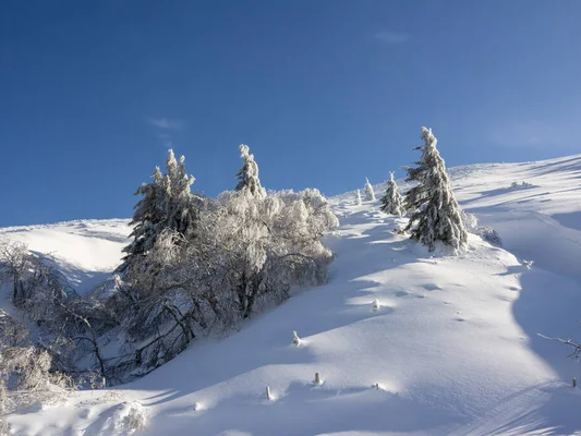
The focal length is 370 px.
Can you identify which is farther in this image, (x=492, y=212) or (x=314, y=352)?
(x=492, y=212)

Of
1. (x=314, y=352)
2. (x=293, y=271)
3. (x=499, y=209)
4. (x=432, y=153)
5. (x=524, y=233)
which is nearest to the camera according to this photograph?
(x=314, y=352)

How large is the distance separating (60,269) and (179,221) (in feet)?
29.5

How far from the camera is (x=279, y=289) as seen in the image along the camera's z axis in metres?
15.4

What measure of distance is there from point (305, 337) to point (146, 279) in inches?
298

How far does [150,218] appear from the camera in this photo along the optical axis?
22.6 metres

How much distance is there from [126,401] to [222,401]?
236 cm

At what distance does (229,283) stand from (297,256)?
10.7ft

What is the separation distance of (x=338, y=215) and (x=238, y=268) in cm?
2174

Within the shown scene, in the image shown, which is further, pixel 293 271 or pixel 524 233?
pixel 524 233

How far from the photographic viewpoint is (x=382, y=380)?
8.76m

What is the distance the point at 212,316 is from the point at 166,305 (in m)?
1.86

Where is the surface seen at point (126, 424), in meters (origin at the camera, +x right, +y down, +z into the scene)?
(-3.73, 4.72, 8.54)

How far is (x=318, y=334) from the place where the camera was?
11.2 meters

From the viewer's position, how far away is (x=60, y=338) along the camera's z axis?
13531mm

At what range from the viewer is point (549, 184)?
1802 inches

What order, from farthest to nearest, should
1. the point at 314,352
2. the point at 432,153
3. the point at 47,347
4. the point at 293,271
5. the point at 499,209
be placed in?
the point at 499,209
the point at 432,153
the point at 293,271
the point at 47,347
the point at 314,352

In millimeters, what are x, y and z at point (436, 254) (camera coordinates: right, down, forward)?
(7022, 1759, 17388)

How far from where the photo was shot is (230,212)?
55.3 ft

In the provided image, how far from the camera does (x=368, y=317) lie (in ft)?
38.1

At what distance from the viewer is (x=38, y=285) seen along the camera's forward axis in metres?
17.5

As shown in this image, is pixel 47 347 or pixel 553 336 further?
pixel 47 347

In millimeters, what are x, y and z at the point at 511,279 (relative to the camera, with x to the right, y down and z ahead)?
(8993, 2506, 14593)
